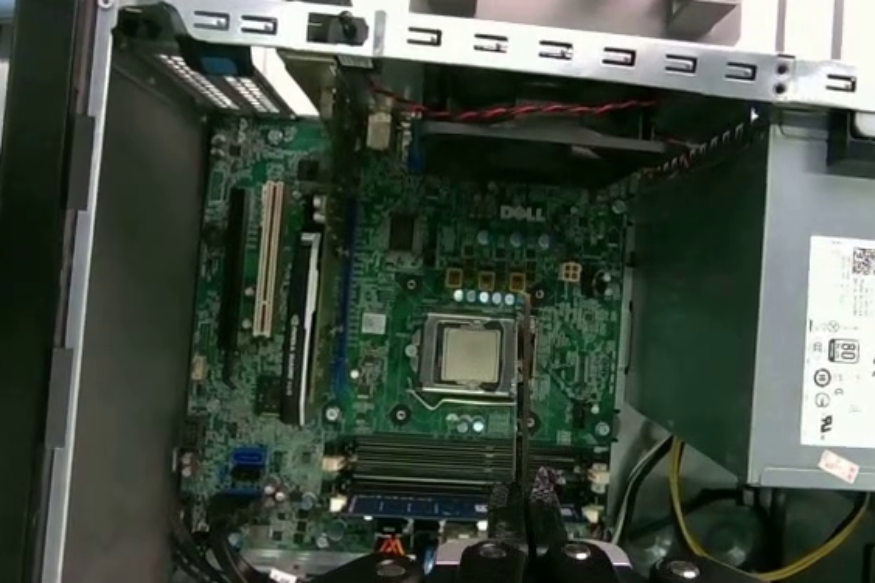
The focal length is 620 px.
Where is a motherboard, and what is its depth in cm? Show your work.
Pixel: (370, 289)
Edge pixels: (195, 319), (622, 360)
Span in pixels = sqrt((622 - 195)^2 + (360 - 319)^2) = 429 px
Actual span ≈ 24.8 cm
Distance from the camera = focal length * actual span / span in pixels = 620 * 24.8 / 429 = 35.8 cm
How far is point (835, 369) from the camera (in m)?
0.229
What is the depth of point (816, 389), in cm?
22.8
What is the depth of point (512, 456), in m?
0.356
